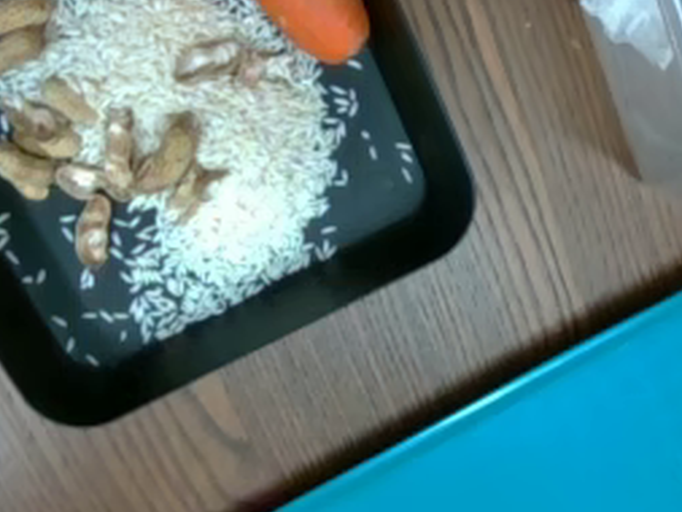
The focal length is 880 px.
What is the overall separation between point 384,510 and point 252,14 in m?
0.221

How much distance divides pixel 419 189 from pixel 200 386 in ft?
0.406

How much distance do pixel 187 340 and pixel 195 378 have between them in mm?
19

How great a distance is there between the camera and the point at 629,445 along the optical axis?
405mm

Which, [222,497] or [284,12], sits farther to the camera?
[222,497]

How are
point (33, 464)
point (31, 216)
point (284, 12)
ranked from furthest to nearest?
1. point (33, 464)
2. point (31, 216)
3. point (284, 12)

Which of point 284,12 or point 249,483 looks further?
point 249,483

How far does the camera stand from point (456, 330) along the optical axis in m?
0.382

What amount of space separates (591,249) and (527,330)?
1.79 inches

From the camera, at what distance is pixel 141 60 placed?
334mm

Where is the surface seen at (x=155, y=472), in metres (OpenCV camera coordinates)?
(-0.081, 0.095, 0.378)

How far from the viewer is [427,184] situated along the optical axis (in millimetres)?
363

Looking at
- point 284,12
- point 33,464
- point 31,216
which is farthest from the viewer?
point 33,464

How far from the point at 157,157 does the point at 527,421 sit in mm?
200

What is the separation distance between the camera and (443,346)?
0.384m

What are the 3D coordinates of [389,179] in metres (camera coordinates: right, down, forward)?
(0.020, -0.031, 0.363)

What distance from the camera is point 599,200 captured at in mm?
379

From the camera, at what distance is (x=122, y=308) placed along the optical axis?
14.14 inches

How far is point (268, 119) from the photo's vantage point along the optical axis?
1.132 ft

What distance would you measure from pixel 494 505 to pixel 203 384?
0.148m

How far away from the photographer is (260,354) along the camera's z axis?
372mm

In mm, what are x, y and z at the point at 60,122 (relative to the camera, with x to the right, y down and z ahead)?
(-104, -49, 336)
